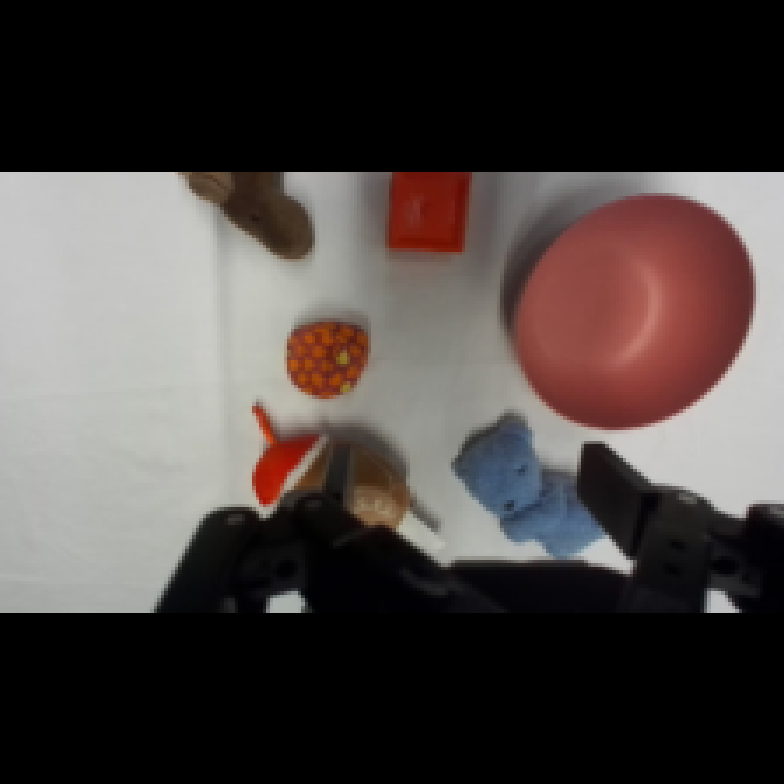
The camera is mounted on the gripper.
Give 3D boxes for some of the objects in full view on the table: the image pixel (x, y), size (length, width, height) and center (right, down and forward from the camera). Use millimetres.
1. pink bowl: [642, 306], [167, 153, 61], [186, -58, 344] mm
2. blue teddy bear: [502, 467], [138, 74, 53], [125, 94, 394] mm

